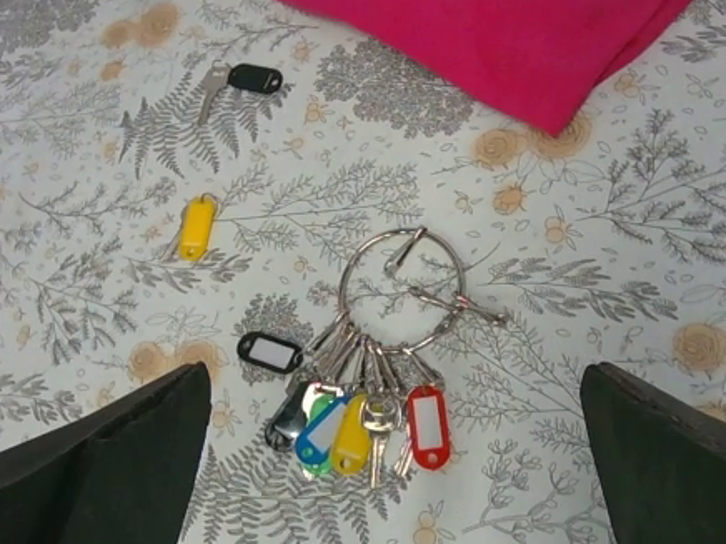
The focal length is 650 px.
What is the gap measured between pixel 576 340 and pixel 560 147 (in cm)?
12.6

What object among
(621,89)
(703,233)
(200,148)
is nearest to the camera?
(703,233)

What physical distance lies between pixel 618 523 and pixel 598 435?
19 millimetres

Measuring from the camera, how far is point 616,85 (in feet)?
1.347

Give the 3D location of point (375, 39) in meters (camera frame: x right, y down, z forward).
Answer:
(0.010, -0.169, 0.478)

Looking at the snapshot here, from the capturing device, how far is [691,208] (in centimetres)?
36.9

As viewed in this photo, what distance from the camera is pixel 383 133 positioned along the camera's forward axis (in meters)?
0.460

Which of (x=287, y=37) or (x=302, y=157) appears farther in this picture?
(x=287, y=37)

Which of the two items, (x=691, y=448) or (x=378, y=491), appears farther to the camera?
(x=378, y=491)

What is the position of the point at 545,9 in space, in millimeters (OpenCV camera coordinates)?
(120, -173, 427)

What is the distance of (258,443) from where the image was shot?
41.5 cm

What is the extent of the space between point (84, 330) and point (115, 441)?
42.9cm

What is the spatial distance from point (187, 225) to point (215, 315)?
74 millimetres

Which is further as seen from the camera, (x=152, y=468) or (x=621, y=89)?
(x=621, y=89)

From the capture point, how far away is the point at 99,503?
96 mm

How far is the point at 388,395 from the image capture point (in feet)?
1.288

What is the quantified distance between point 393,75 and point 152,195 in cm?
20.6

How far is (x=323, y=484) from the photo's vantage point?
1.285ft

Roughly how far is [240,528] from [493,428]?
0.169 metres

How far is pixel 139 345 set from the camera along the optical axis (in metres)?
0.473

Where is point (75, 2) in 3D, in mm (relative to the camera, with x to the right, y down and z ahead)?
(-267, -251, 628)

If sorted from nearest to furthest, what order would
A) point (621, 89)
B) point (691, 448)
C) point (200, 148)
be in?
point (691, 448), point (621, 89), point (200, 148)

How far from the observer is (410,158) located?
1.462ft
